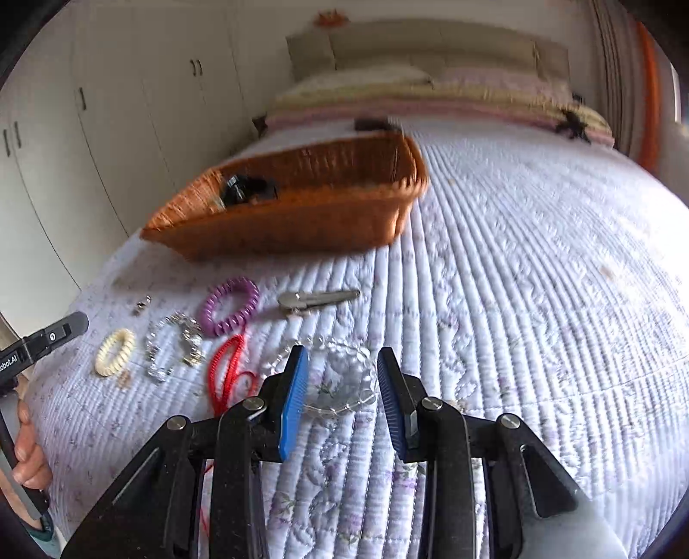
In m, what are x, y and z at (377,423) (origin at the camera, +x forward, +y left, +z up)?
(0.117, -0.016, -0.067)

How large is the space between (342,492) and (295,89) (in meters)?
1.35

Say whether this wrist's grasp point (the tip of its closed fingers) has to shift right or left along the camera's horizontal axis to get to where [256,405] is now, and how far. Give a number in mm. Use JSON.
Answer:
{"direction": "left", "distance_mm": 29}

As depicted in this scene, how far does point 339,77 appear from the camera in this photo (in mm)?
938

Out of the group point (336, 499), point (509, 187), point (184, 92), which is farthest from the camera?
point (184, 92)

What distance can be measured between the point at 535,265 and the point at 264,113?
6.854 feet

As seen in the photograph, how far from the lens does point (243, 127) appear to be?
1.64 meters

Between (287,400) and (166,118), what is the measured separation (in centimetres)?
161.5

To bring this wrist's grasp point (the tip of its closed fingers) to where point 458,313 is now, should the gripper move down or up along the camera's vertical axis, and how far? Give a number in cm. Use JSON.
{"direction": "up", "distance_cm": 1.9}

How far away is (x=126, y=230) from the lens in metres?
0.90

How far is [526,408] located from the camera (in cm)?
10.3

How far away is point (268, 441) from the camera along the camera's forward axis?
6.3 cm

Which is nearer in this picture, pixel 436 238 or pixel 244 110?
pixel 436 238

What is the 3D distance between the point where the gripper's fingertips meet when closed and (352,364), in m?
0.02

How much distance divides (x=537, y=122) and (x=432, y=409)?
4.234 feet

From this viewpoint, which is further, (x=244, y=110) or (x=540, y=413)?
(x=244, y=110)

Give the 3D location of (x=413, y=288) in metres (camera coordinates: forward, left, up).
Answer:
(0.181, -0.049, -0.001)

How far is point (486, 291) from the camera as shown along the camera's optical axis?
16.7cm

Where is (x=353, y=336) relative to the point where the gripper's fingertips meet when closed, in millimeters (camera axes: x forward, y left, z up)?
(31, -5, 6)

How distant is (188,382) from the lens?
0.15 metres

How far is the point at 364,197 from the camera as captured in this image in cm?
15.9

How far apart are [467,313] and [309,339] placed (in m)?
0.10

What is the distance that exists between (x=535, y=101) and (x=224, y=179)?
1257 mm

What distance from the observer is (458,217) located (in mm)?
242

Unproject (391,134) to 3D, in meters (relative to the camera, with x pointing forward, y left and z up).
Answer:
(0.276, -0.057, 0.181)

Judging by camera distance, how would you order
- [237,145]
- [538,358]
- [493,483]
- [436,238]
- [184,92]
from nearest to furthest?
[493,483]
[538,358]
[436,238]
[184,92]
[237,145]

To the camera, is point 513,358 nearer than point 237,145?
Yes
